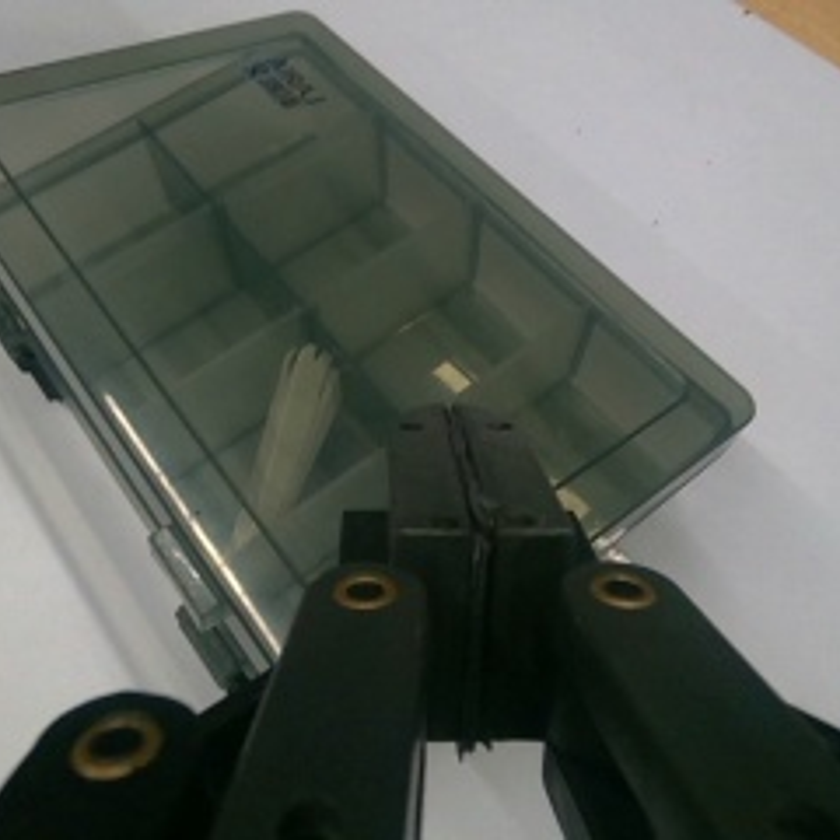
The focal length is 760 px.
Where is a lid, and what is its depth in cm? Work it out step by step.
Position in the image: (278, 271)
Opposite edges: (89, 424), (488, 172)
Apparent size = √((488 − 89)² + (424 − 172)²) = 472 px
Real size ≈ 13.4 cm
Distance from the camera = focal length × real size ÷ apparent size = 760 × 13.4 ÷ 472 = 21.6 cm
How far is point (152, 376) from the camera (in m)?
0.201
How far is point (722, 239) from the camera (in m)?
0.267
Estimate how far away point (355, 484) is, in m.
0.186
